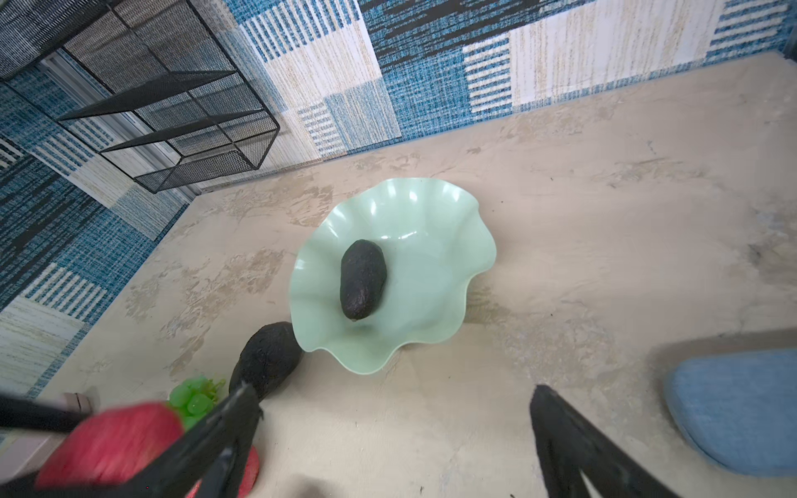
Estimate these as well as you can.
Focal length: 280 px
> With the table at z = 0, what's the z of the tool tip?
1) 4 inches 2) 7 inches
2) 7 inches
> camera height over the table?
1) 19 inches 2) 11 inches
2) 11 inches
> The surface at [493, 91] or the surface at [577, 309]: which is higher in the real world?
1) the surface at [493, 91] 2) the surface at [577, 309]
1) the surface at [493, 91]
